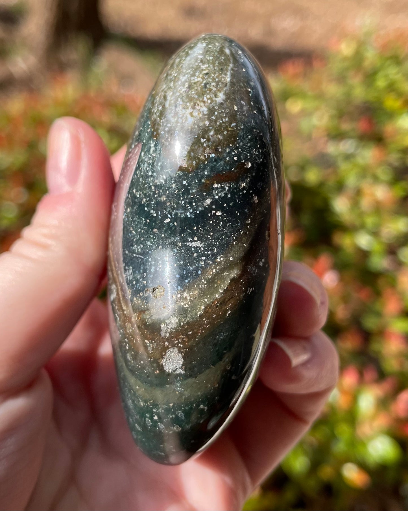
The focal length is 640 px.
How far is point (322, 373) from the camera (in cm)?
14.9
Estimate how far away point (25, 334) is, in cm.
12.7
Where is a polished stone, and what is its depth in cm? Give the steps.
Location: (197, 249)
Opposite edges: (172, 463), (218, 37)
Size in the image = √((218 − 172)² + (463 − 37)²) = 428 px
Actual size ≈ 7.6 cm
Distance from the camera = focal length × actual size / size in the image = 640 × 7.6 / 428 = 11.4 cm
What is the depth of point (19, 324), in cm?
12.6
